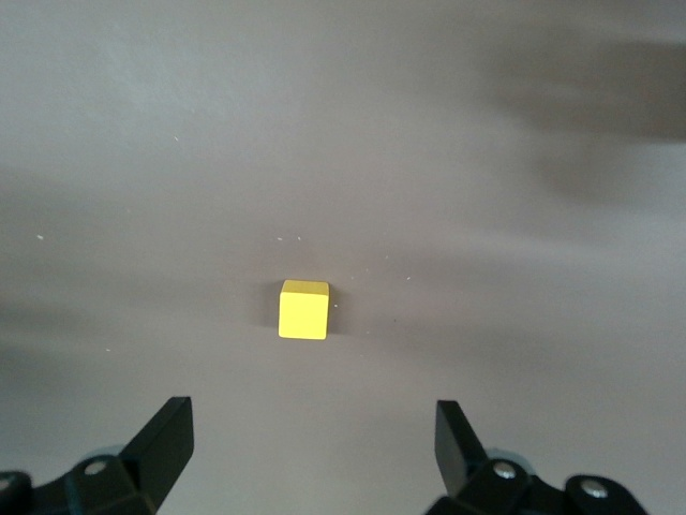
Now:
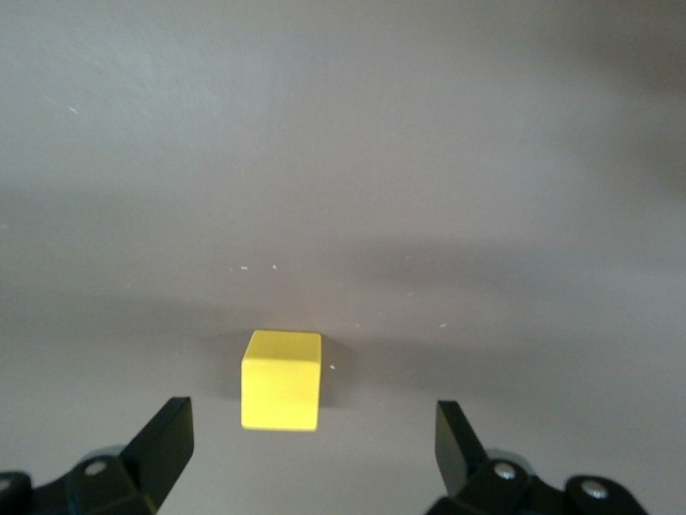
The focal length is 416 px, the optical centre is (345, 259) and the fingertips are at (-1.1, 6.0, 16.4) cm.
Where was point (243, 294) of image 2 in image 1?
[279, 256]
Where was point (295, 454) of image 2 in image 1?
[310, 364]
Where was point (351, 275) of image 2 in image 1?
[348, 244]
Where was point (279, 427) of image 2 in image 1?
[302, 335]
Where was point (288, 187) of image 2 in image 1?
[308, 187]
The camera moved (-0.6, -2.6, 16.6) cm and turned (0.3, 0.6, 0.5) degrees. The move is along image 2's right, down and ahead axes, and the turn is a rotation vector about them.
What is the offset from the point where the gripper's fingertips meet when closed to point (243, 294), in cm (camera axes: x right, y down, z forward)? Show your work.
Same point in image 1: (279, 256)
Lens distortion: small
With the camera's turn undone = (279, 256) rotated by (-0.3, -0.6, -0.5) degrees = (275, 259)
Disparity in y = 259 − 294 = -35 px
Pixels from centre = 259 − 259 = 0 px
Depth = (focal length × move down − pixels from centre × move ahead) / disparity = (416 × (-2.6) − 0 × 16.6) / (-35) = (-1081.6 − 0) / (-35) = -1081.6 / (-35) = 30.9 cm
Right of the camera = (x − centre x) × depth / focal length = (243 − 345) × 30.9 / 416 = -7.6 cm
Down from the camera = (y − centre y) × depth / focal length = (294 − 259) × 30.9 / 416 = 2.6 cm
From the fingertips = (right, down, depth) − fingertips = (-7.6, 2.6, 30.9) − (-1.1, 6.0, 16.4) = (-6.5, -3.4, 14.5) cm
Would the fingertips close on that exact spot? no
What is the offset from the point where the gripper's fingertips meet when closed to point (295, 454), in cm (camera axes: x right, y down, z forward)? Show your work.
Same point in image 1: (310, 364)
Lens distortion: small
With the camera's turn undone = (310, 364) rotated by (-0.3, -0.6, -0.5) degrees = (306, 367)
Disparity in y = 367 − 454 = -87 px
Pixels from centre = 367 − 259 = 108 px
Depth = (focal length × move down − pixels from centre × move ahead) / disparity = (416 × (-2.6) − 108 × 16.6) / (-87) = (-1081.6 − 1792.8) / (-87) = -2874.4 / (-87) = 33.0 cm
Right of the camera = (x − centre x) × depth / focal length = (295 − 345) × 33.0 / 416 = -4.0 cm
Down from the camera = (y − centre y) × depth / focal length = (454 − 259) × 33.0 / 416 = 15.5 cm
From the fingertips = (right, down, depth) − fingertips = (-4.0, 15.5, 33.0) − (-1.1, 6.0, 16.4) = (-2.9, 9.5, 16.6) cm
Would the fingertips close on that exact spot? no
